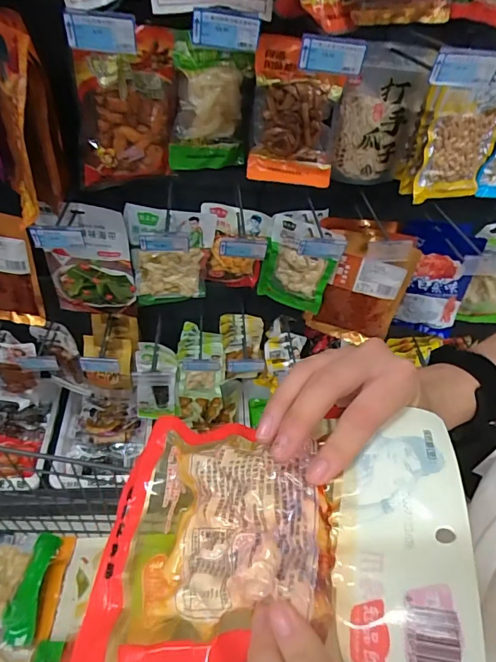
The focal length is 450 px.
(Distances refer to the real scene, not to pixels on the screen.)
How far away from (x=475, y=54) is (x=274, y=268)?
1.836 ft

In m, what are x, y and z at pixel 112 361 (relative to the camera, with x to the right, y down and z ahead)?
(-0.305, 0.069, 1.009)

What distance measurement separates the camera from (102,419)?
1392mm

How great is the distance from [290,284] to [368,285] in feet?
0.571

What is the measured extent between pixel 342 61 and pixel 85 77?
0.412m

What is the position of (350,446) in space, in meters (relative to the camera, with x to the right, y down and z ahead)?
(0.056, 0.063, 0.243)

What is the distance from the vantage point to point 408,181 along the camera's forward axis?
3.096 ft

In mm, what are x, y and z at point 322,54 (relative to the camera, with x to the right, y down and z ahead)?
(99, -366, 593)

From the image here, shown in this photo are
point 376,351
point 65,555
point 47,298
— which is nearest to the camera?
point 376,351

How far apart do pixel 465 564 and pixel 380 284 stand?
82.9cm

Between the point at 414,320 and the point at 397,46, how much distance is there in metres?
0.577

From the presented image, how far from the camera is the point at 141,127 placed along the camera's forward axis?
0.837m

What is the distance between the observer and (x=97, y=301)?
1038mm

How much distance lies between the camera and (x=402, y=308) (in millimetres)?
1073

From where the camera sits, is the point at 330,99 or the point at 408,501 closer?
the point at 408,501

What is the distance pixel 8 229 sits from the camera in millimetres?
866

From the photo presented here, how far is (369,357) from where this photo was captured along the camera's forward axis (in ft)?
0.895

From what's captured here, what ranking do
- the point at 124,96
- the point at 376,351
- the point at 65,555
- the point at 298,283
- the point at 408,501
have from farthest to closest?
the point at 298,283 > the point at 65,555 > the point at 124,96 > the point at 376,351 > the point at 408,501

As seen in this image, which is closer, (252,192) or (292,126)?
(292,126)

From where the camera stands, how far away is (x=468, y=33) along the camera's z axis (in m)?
0.808

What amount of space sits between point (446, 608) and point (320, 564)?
56 millimetres

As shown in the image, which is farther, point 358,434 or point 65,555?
point 65,555

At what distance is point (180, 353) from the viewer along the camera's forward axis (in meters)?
1.112
